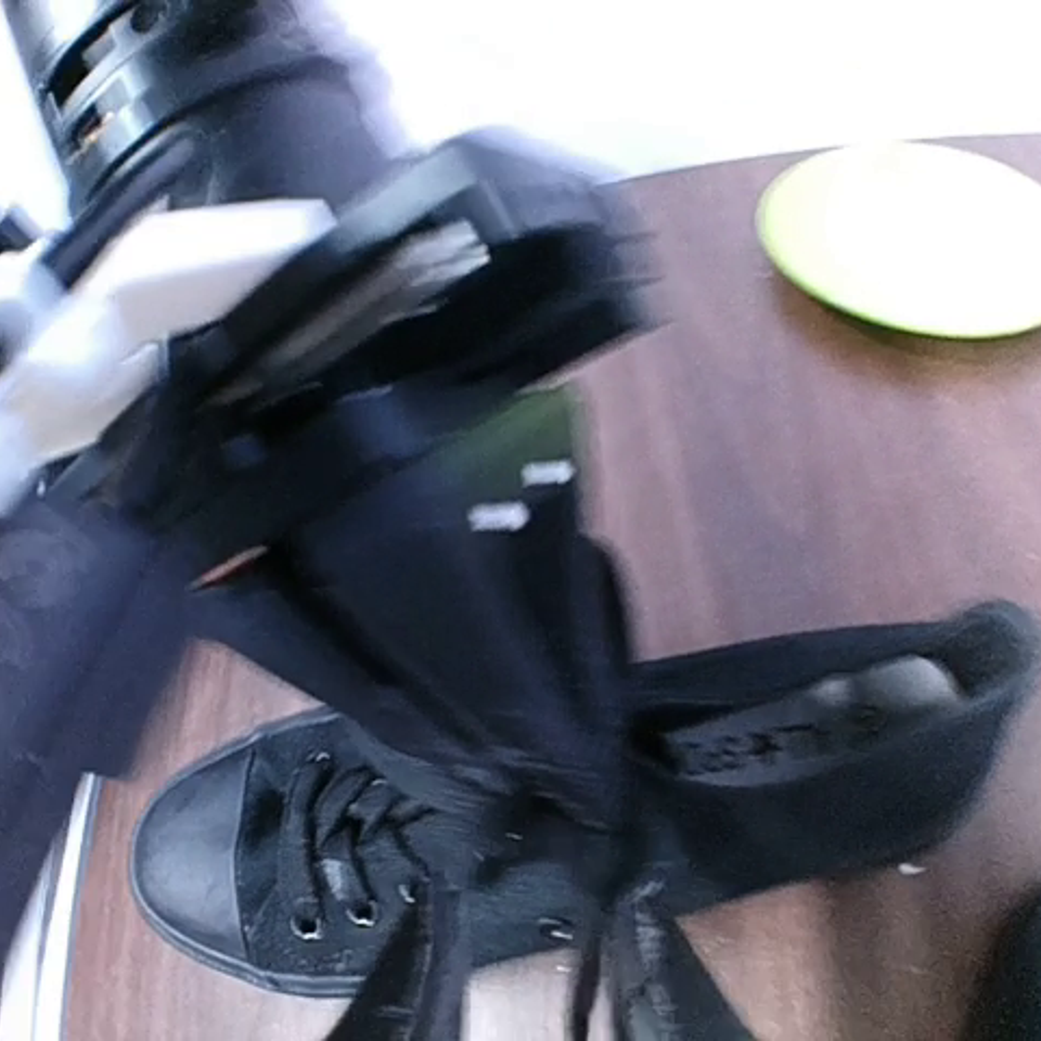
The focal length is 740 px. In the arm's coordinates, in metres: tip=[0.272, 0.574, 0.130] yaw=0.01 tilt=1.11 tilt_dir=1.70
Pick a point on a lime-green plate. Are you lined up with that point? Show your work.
Lime-green plate: at (931, 239)
Where the gripper would land, going straight down: (633, 960)
Offset right in the image ≈ 0.175 m
Offset up in the image ≈ 0.266 m
Image right, in the arm's axes = (cos(yaw), sin(yaw)) = (cos(0.01), sin(0.01)) = (1.000, 0.010)
Image up, in the arm's axes = (-sin(yaw), cos(yaw)) = (-0.010, 1.000)
Move = offset right × image right + offset up × image up = 0.175 × (1.000, 0.010) + 0.266 × (-0.010, 1.000) = (0.172, 0.268) m
New position = tip + move = (0.272, 0.574) + (0.172, 0.268) = (0.444, 0.842) m
Length of the move = √(0.172² + 0.268²) = 0.318 m
Lined up (within 0.02 m)? 0.318 ≥ 0.02, so no
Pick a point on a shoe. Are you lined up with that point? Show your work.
Shoe: at (810, 725)
Where the gripper would land, going straight down: (633, 960)
Offset right in the image ≈ 0.050 m
Offset up in the image ≈ 0.044 m
Image right, in the arm's axes = (cos(yaw), sin(yaw)) = (cos(0.01), sin(0.01)) = (1.000, 0.010)
Image up, in the arm's axes = (-sin(yaw), cos(yaw)) = (-0.010, 1.000)
Move = offset right × image right + offset up × image up = 0.050 × (1.000, 0.010) + 0.044 × (-0.010, 1.000) = (0.050, 0.044) m
New position = tip + move = (0.272, 0.574) + (0.050, 0.044) = (0.322, 0.618) m
Length of the move = √(0.050² + 0.044²) = 0.067 m
Lined up (within 0.02 m)? 0.067 ≥ 0.02, so no
